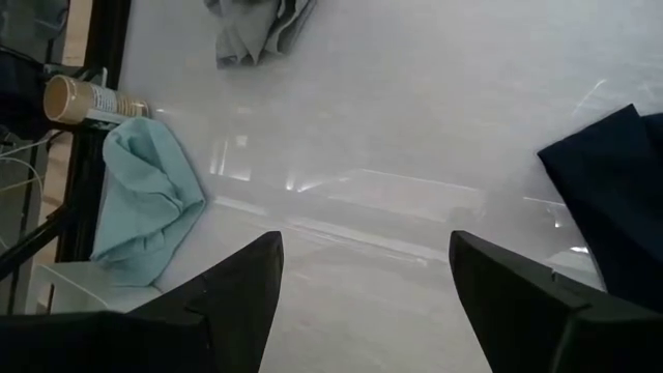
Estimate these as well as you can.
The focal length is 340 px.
Looking at the spot at [67, 170] and the spot at [141, 274], what sits nearer the lens is the spot at [141, 274].
Along the camera's viewing axis, the spot at [478, 255] is 8.8cm out.
The spot at [476, 21] is at a depth of 31.5cm.
The spot at [112, 125] appears at a camera distance of 46.8cm.
In camera coordinates, the spot at [157, 30] has a depth of 51.1cm.
